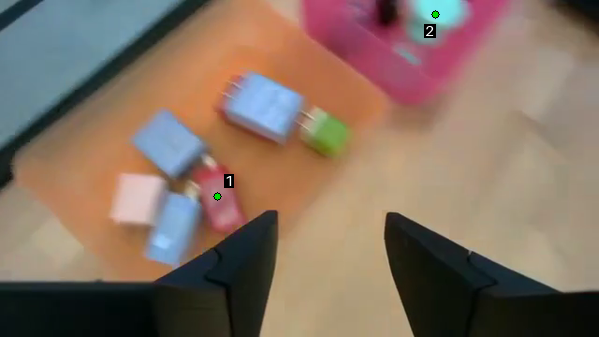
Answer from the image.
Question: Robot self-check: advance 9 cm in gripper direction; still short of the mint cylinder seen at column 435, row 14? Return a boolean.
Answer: True

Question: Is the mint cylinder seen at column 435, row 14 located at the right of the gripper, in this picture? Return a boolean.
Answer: True

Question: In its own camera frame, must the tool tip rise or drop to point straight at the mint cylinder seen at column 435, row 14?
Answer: up

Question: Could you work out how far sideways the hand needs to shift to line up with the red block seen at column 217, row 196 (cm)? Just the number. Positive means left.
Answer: 8.2

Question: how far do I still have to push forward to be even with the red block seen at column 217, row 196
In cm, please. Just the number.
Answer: 13.6

